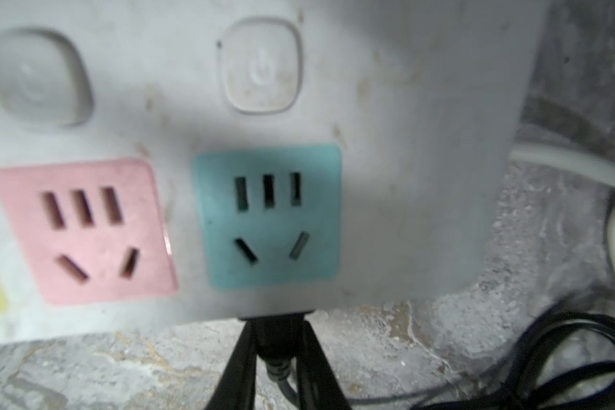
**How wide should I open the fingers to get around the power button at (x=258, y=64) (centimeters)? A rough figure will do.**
approx. 2 cm

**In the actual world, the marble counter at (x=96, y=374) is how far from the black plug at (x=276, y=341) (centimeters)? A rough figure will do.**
approx. 9 cm

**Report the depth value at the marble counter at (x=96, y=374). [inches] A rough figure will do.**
approx. 4 in

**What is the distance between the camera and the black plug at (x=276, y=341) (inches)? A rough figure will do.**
approx. 3 in

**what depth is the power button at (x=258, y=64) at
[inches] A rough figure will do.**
approx. 2 in

